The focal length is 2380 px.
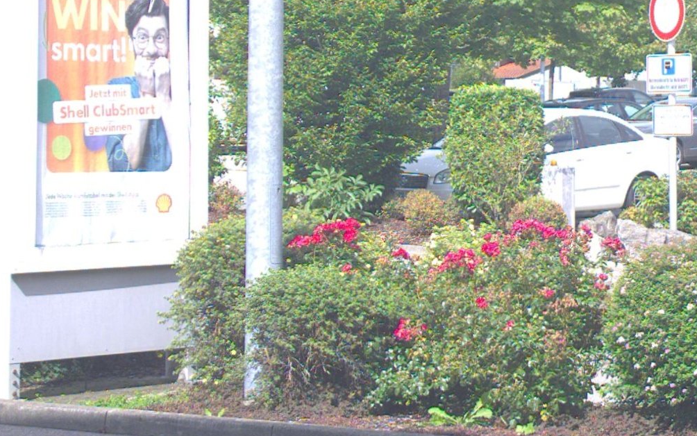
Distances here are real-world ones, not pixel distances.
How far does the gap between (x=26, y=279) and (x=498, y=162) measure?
12.1 m

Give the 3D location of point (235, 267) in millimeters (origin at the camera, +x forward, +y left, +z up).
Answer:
(12711, 598, -263)

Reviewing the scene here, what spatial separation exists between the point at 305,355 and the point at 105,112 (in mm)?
2510

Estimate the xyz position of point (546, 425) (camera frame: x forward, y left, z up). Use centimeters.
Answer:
(1075, -89, -93)

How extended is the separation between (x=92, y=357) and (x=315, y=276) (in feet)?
6.92

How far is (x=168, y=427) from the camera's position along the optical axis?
37.4 feet

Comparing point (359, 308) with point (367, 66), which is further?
point (367, 66)

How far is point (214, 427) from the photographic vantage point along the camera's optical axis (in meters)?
11.3

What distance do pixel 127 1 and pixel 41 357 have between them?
80.9 inches

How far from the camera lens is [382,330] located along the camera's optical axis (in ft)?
38.1

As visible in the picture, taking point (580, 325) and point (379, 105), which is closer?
point (580, 325)

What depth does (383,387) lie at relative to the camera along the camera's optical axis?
11.9m

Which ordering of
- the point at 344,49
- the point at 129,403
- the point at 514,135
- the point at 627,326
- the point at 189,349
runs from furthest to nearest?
the point at 344,49
the point at 514,135
the point at 189,349
the point at 129,403
the point at 627,326

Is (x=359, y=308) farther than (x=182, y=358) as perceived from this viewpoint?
No

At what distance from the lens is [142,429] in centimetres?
1148

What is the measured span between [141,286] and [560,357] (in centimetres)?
379

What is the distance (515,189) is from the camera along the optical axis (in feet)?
82.2

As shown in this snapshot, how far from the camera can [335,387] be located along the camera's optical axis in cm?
1181

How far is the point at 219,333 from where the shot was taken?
43.2ft

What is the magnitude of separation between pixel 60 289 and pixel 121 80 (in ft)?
4.01

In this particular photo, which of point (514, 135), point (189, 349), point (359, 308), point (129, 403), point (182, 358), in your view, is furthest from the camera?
point (514, 135)

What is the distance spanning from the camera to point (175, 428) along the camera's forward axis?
37.4ft

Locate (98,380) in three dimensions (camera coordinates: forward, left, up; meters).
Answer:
(14.32, 1.49, -0.97)
